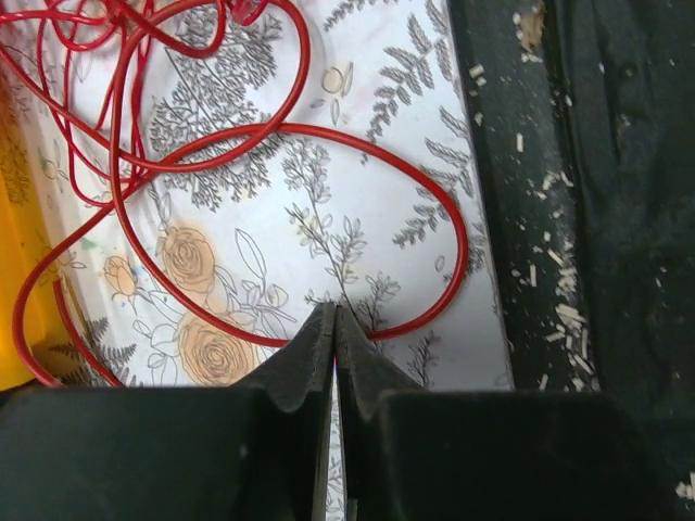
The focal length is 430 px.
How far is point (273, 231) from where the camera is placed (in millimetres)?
155

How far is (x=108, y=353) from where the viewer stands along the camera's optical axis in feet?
0.661

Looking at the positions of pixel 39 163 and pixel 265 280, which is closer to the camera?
pixel 265 280

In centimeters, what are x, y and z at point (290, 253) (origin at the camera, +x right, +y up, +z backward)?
(-1.8, 0.4, -15.5)

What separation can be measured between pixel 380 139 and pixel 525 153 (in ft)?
0.150

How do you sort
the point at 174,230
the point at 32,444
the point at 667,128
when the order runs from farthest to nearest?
the point at 174,230 → the point at 667,128 → the point at 32,444

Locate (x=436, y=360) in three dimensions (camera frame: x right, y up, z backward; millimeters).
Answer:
(33, -33, -143)

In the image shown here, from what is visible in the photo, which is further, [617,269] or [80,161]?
[80,161]

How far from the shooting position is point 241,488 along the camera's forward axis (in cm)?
2.9

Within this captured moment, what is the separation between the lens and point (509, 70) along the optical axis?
0.129 m

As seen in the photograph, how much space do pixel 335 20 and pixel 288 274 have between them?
8.5 centimetres

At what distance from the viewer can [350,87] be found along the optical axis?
0.134 metres

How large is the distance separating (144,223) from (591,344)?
0.564 ft

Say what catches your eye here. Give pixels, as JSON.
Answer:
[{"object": "red cable", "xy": [432, 187]}]

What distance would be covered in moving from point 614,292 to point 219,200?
13.6 cm

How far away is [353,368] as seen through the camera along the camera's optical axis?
8.9cm

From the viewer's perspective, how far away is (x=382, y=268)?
5.64 inches

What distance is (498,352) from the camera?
135 millimetres
